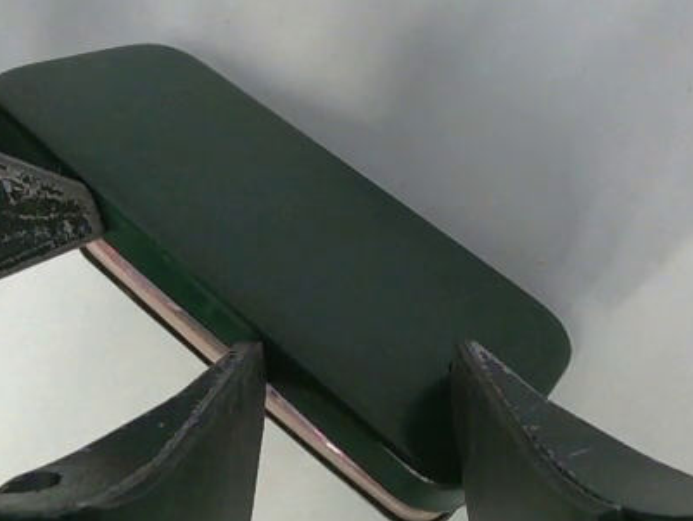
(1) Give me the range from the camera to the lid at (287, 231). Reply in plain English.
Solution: The depth of the lid at (287, 231) is 17.2 centimeters.
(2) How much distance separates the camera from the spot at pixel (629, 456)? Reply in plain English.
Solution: The photo places the spot at pixel (629, 456) at a depth of 8.3 centimeters.
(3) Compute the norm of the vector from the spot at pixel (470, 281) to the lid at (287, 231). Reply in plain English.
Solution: The estimated distance from the lid at (287, 231) to the spot at pixel (470, 281) is 5.1 centimeters.
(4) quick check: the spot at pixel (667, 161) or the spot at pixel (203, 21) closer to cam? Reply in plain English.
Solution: Of the two, the spot at pixel (667, 161) and the spot at pixel (203, 21), the one nearest the camera is the spot at pixel (667, 161).
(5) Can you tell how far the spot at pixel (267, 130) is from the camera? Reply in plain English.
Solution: The spot at pixel (267, 130) has a depth from the camera of 20.2 centimeters.
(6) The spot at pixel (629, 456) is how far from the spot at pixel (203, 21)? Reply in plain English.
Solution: Between the spot at pixel (203, 21) and the spot at pixel (629, 456), the distance is 21.4 centimeters.
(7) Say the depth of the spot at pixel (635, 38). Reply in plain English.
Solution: The photo places the spot at pixel (635, 38) at a depth of 19.5 centimeters.
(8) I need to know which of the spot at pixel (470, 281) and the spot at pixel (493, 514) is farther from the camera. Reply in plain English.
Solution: Of the spot at pixel (470, 281) and the spot at pixel (493, 514), the one farther from the camera is the spot at pixel (470, 281).
